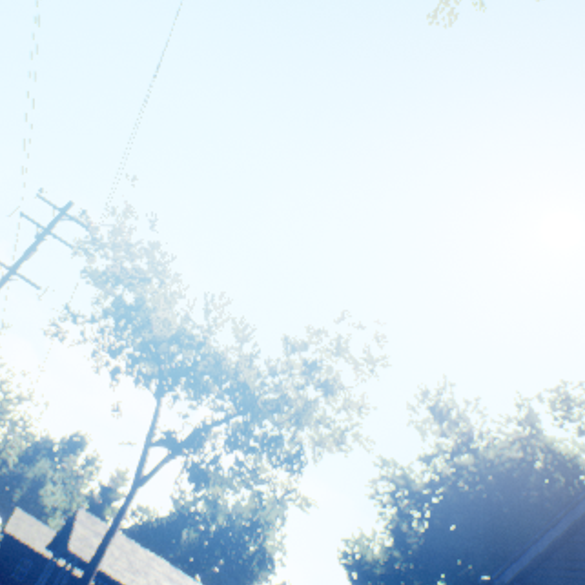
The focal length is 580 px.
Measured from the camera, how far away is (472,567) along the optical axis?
1779 inches

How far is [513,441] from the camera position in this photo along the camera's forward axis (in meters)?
43.2

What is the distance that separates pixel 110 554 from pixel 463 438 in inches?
991

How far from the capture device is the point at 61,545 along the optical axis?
3577 centimetres

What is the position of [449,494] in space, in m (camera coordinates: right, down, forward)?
(9.78, 12.73, 41.44)

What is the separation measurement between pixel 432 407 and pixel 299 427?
20.9 m

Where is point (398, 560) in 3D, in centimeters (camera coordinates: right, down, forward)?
(712, 1885, 4604)

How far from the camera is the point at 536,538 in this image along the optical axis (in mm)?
12341

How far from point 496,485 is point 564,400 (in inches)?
291

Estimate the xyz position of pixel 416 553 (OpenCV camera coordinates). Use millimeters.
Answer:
(7445, 16162, 40707)

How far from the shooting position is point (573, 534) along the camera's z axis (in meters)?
12.3

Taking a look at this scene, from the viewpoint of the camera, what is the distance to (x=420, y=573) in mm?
42018

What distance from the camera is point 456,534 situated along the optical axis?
4007 centimetres

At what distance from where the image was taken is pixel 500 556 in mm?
39088

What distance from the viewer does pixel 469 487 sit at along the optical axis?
43.1 metres
